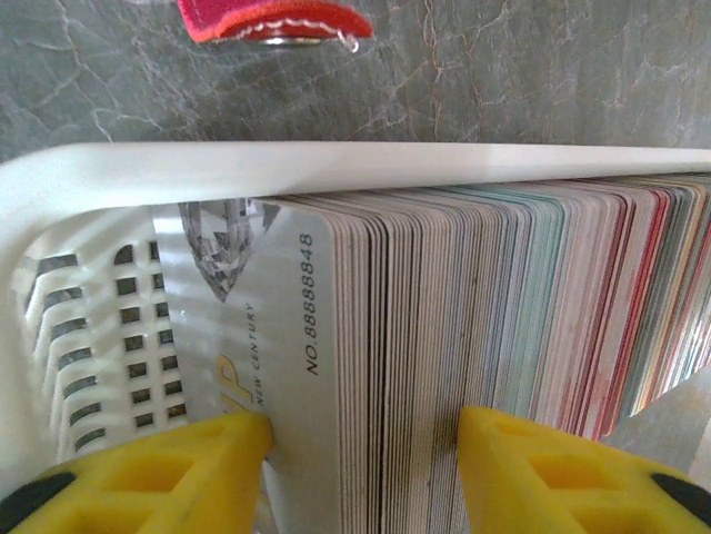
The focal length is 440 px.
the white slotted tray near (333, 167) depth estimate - 7.9 cm.
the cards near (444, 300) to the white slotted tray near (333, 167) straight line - 3.1 cm.
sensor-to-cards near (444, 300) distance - 7.9 cm.
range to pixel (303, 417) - 7.8 cm.
